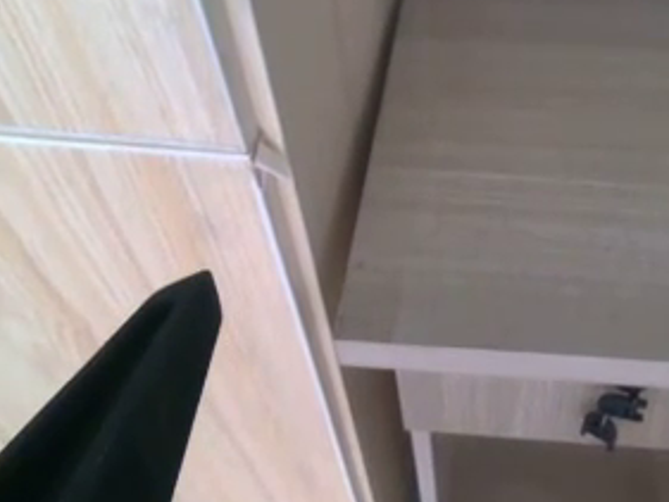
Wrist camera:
1. Say which is nearer to the lens: the spot at (170, 10) or the spot at (653, 22).
The nearer one is the spot at (170, 10).
2. Not the pixel distance, the real one: how far is the spot at (158, 182) from the spot at (605, 177)?
Around 0.278 m.
3. Checking: how far is the spot at (165, 105) from my camera right now?
It's roughly 0.379 m from the lens.
4. Quick one: depth of the spot at (458, 388)?
About 0.505 m.
5. From where this photo was taken, how far away is the spot at (158, 182)?
Approximately 0.423 m.
6. Out of the spot at (605, 177) and the spot at (651, 477), which one is the farther away?
I think the spot at (651, 477).
7. What's the distance between the spot at (165, 105) and the spot at (170, 10)?
roughly 0.054 m
